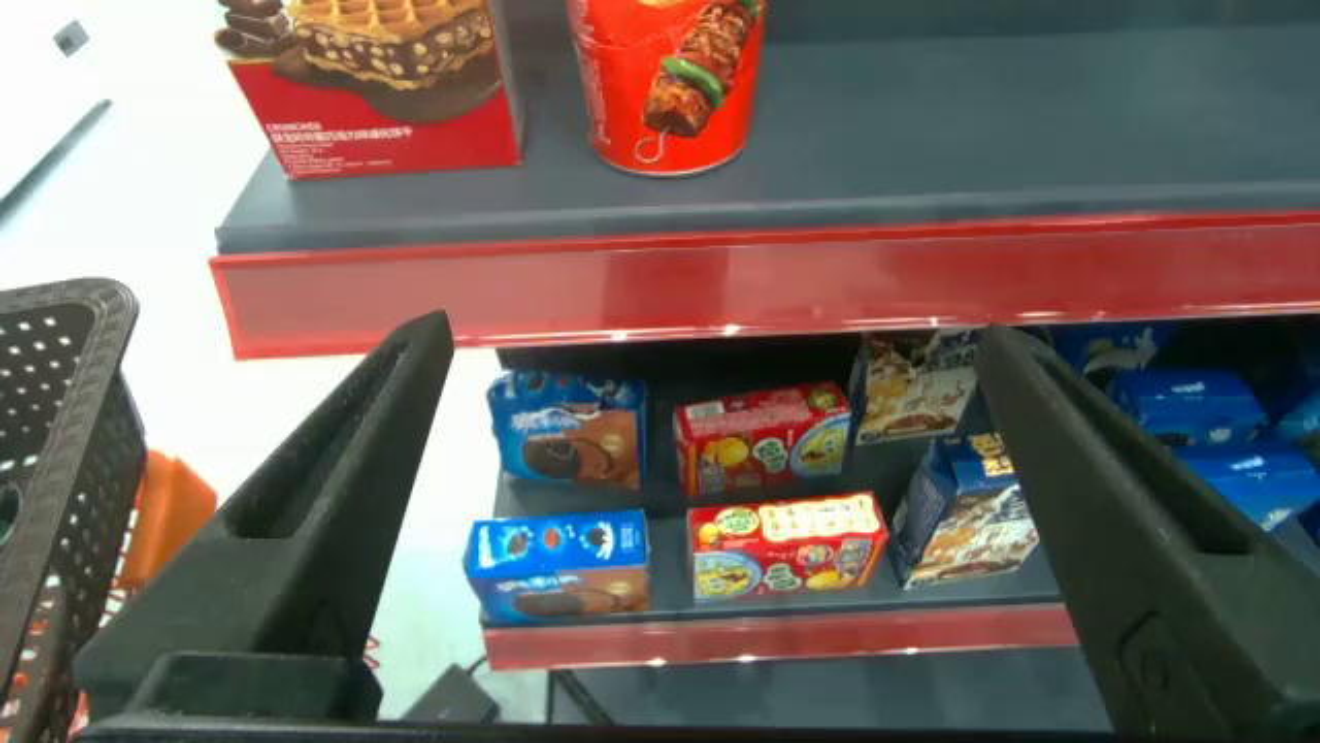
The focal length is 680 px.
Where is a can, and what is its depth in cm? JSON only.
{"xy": [667, 50], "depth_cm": 22.8}
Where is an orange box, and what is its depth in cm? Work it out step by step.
Location: (786, 545)
Edges: (692, 556), (887, 537)
Apparent size = √((887 - 692)² + (556 - 537)²) = 196 px
True size ≈ 14.4 cm
Distance from the camera = focal length × true size / apparent size = 680 × 14.4 / 196 = 50.0 cm
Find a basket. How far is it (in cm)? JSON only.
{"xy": [71, 426], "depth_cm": 26.8}
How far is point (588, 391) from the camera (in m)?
0.596
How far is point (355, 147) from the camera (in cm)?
26.0
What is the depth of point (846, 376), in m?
0.642
